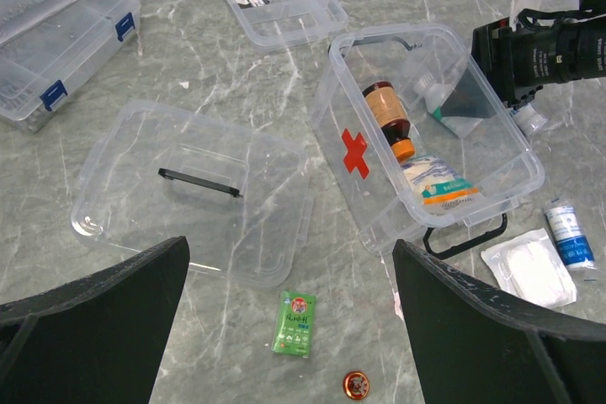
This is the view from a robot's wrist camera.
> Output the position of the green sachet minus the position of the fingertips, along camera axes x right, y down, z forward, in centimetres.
-0.3, 9.6, 19.9
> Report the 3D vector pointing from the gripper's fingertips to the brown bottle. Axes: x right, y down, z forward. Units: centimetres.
11.0, -12.9, 29.8
